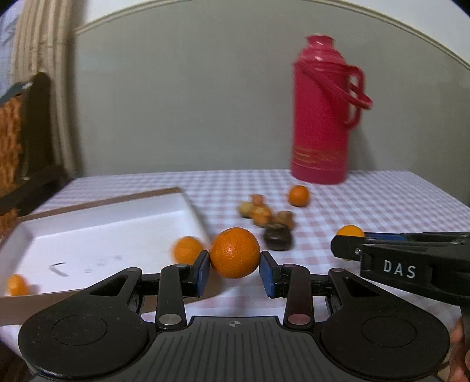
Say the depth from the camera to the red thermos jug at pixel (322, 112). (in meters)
0.43 m.
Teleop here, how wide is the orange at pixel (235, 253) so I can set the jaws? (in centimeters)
3 cm.
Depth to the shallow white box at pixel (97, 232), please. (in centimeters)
31 cm.
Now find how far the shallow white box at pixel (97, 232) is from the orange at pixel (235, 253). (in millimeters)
283 mm.
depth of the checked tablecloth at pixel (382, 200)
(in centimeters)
40 cm.
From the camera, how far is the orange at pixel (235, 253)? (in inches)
5 in.
